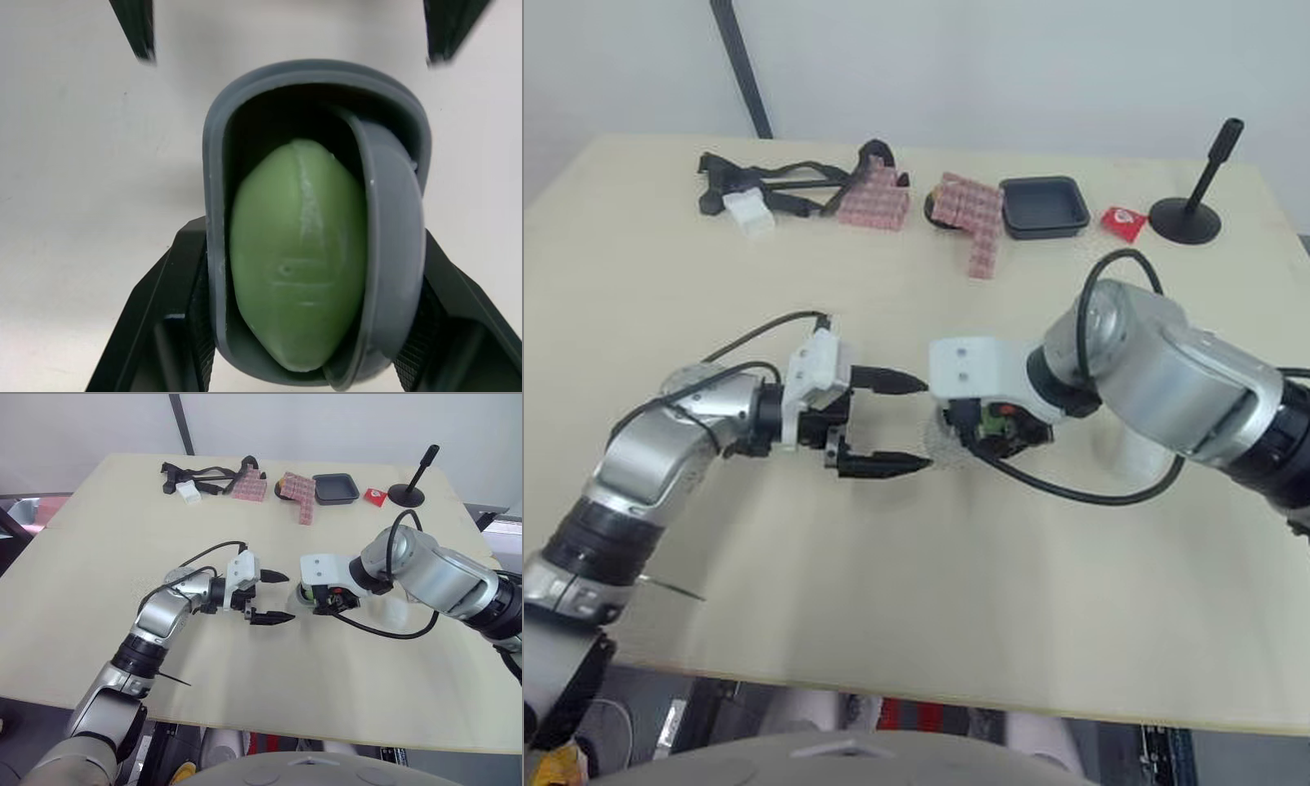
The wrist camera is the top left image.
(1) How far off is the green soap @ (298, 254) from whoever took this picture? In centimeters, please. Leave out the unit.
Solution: 5.5
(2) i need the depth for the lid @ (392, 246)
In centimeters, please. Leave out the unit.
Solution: 5.3
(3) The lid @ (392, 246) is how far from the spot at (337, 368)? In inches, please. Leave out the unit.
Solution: 1.1
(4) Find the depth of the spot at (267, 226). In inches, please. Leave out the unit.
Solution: 2.2
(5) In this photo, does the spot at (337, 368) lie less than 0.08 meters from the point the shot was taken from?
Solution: Yes
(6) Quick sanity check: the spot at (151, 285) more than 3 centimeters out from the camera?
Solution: Yes
